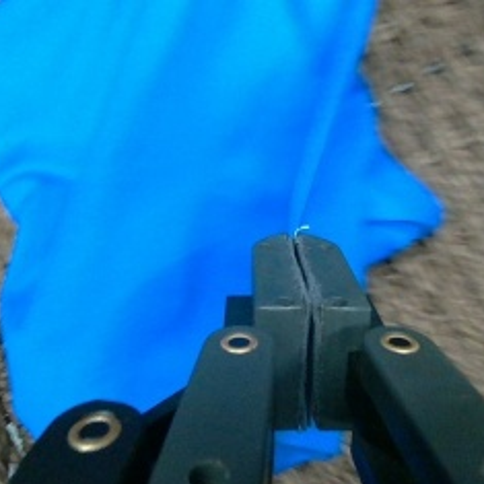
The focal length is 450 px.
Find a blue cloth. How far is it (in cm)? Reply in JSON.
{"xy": [169, 116], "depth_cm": 15.4}
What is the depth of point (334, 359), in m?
0.080
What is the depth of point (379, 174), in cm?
15.2
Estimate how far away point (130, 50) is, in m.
0.159
